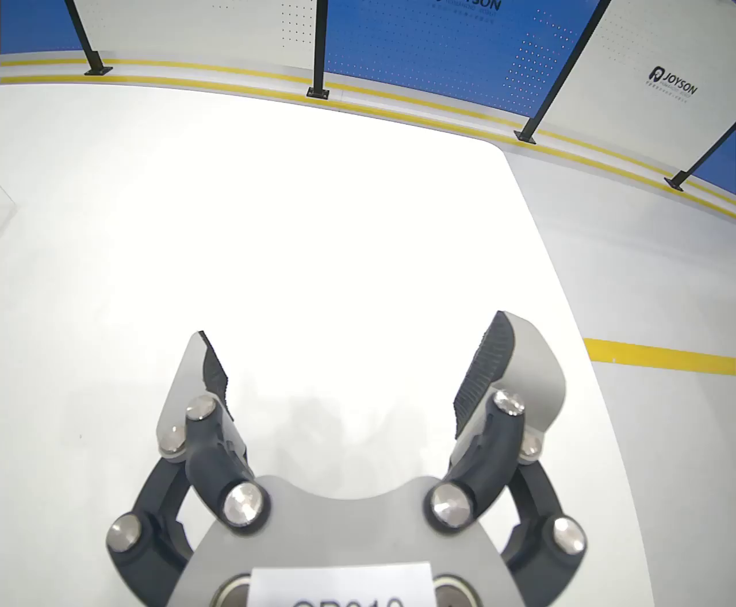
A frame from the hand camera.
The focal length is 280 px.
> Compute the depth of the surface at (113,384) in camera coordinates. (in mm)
176
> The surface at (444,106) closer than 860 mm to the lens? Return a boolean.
false
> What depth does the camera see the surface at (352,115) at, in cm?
42.1
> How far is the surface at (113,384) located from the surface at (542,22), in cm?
221.2
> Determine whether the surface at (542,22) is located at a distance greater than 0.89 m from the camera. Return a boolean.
true
